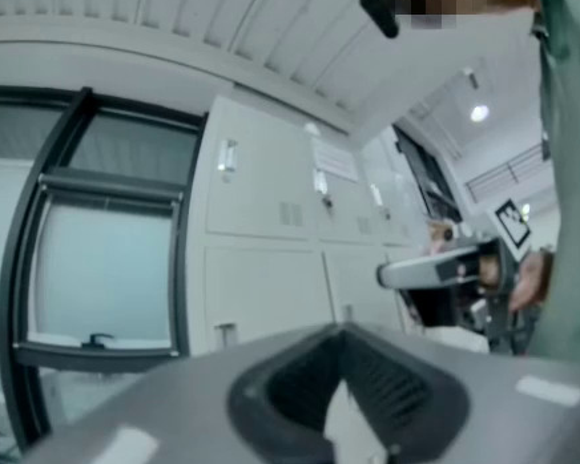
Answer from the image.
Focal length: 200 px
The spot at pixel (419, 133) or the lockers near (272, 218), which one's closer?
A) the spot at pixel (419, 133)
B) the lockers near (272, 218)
B) the lockers near (272, 218)
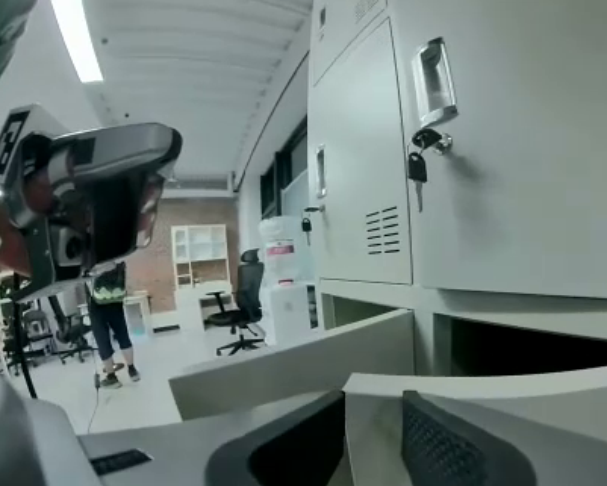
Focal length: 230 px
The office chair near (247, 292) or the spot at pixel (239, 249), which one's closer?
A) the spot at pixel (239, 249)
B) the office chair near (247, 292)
B) the office chair near (247, 292)
